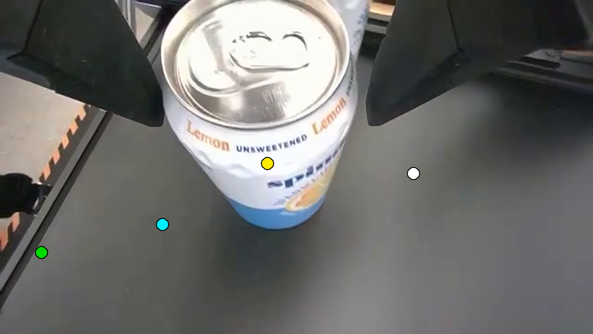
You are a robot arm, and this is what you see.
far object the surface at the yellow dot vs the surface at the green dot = surface at the green dot
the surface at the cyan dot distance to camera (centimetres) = 18.9
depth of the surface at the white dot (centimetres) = 20.1
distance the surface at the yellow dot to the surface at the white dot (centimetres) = 14.0
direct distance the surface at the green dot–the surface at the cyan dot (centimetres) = 7.4
